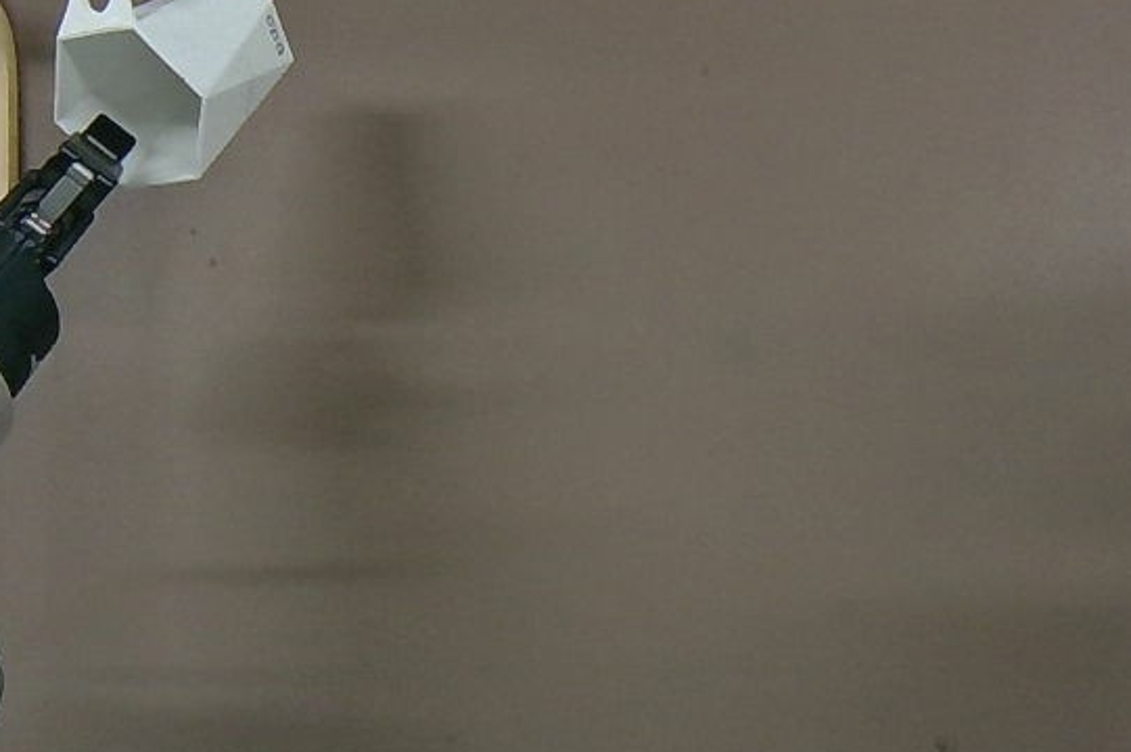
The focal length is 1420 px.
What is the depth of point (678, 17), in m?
0.88
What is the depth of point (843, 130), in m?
0.87
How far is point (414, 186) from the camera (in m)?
0.87
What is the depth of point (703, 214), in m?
0.87
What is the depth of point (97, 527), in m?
0.84
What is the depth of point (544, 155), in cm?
86.8
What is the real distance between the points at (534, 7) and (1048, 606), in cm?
47.9
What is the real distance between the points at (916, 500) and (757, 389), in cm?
11.5
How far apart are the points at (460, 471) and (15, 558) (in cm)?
26.7
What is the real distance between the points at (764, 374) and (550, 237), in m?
0.15
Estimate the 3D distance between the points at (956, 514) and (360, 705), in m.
0.37
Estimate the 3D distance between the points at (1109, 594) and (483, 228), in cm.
43.4
